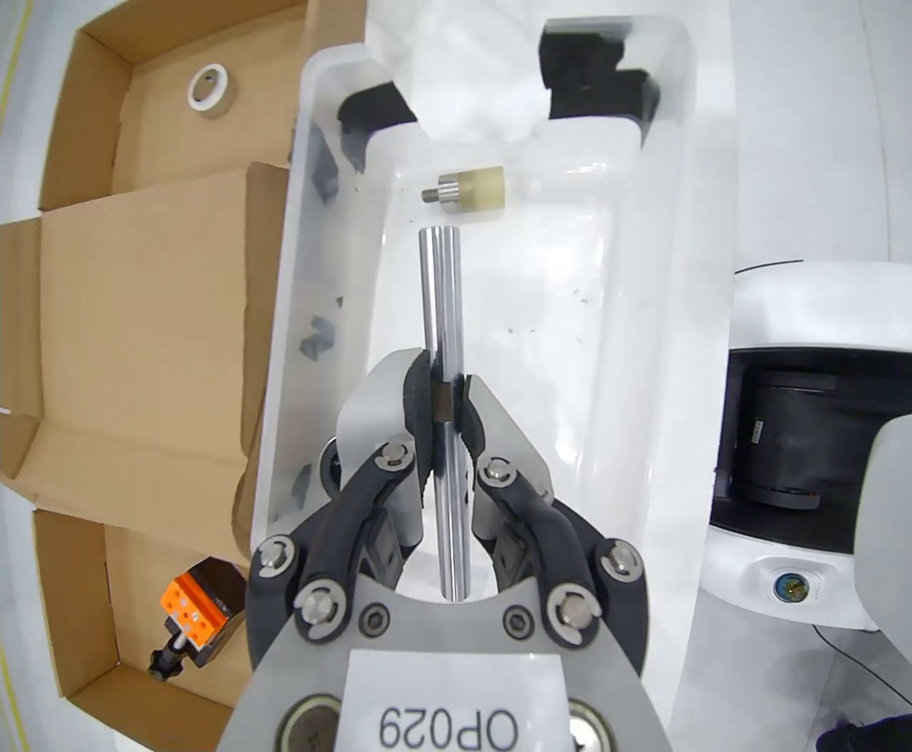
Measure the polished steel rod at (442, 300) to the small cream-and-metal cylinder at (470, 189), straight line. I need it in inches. About 6.1 inches apart.
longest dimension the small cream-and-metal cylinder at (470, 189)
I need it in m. Best guess, 0.060 meters.
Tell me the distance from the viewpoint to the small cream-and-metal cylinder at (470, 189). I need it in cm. 23.8 centimeters from the camera.
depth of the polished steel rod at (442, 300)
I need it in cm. Around 12.5 centimeters.
